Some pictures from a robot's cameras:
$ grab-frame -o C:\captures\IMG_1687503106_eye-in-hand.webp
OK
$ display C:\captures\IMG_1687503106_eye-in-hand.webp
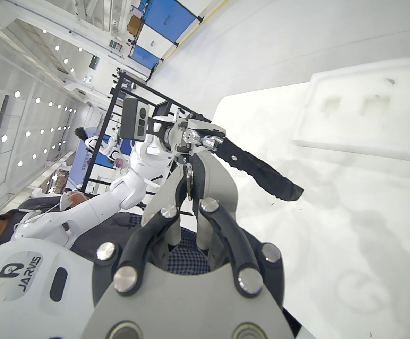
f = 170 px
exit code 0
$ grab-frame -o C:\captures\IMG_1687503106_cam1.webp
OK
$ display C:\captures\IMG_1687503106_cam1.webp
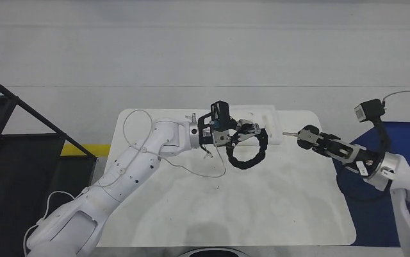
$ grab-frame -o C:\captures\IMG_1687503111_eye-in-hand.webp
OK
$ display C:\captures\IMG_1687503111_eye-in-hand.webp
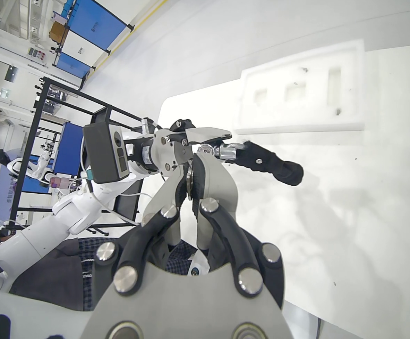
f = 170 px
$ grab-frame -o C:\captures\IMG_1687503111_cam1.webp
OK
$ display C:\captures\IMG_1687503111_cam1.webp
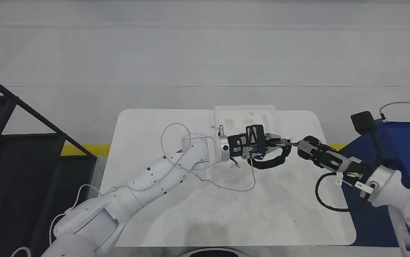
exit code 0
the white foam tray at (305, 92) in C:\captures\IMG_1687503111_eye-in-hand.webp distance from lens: 413mm
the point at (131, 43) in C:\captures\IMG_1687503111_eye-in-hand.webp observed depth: 2992mm
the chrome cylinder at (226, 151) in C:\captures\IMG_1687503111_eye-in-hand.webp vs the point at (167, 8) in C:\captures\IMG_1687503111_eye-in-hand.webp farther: the point at (167, 8) in C:\captures\IMG_1687503111_eye-in-hand.webp
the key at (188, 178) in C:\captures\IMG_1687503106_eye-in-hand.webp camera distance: 115mm
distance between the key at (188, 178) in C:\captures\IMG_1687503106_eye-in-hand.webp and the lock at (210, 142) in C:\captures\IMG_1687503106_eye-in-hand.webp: 120mm
